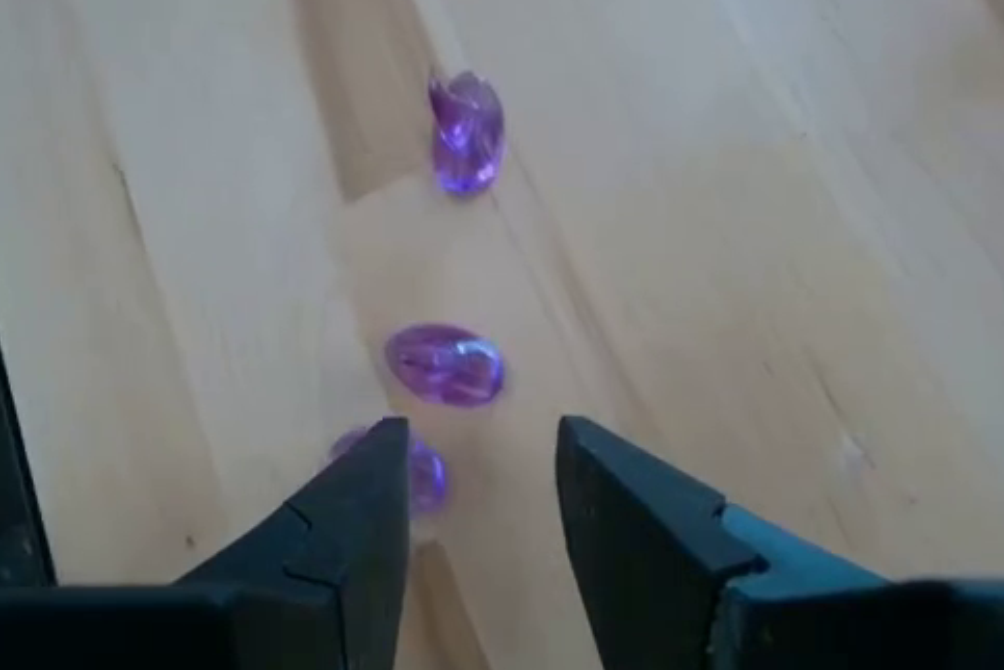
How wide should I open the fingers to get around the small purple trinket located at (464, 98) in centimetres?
1.4 centimetres

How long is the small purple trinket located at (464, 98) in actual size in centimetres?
2.6 centimetres

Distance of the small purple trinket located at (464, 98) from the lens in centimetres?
13.8 centimetres

